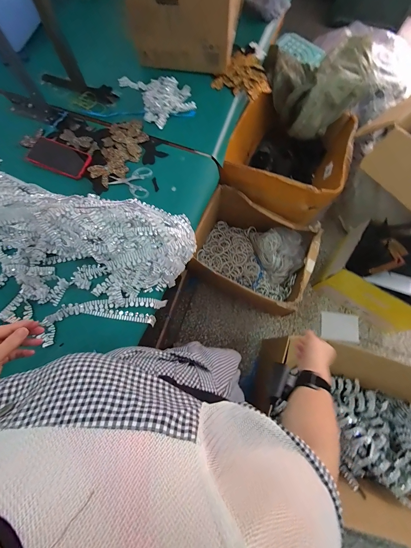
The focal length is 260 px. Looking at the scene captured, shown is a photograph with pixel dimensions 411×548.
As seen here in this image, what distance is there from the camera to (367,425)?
3.255 ft

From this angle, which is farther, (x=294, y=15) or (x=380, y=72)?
(x=294, y=15)

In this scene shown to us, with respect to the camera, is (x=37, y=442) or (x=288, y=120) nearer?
(x=37, y=442)

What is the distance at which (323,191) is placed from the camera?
1.055 metres

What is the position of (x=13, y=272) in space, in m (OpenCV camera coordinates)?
(-0.457, -0.003, 0.612)

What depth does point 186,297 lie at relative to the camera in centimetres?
135.7

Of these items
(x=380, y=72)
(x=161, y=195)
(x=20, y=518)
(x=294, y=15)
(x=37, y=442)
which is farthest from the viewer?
(x=294, y=15)

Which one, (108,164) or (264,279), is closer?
(108,164)

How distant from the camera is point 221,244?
134.2 centimetres

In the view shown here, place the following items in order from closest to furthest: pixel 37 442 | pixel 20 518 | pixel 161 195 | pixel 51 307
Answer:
pixel 20 518, pixel 37 442, pixel 51 307, pixel 161 195

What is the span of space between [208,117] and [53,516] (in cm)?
87.5

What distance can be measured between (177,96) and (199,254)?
2.296 ft

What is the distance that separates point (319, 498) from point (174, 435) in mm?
152

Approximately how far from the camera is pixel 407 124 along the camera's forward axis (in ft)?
3.408

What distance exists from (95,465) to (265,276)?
1164mm

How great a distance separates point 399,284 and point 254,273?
64.6 centimetres

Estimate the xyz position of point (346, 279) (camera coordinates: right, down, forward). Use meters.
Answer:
(0.611, 0.024, 1.114)

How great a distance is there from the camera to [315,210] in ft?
3.789

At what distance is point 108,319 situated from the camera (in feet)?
1.949

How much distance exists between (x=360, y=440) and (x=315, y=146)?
4.148ft

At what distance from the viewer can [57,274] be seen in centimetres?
61.6

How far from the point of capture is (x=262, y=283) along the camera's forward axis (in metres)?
1.255

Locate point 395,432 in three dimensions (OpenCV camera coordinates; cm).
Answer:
(73.5, 61.1, 99.7)
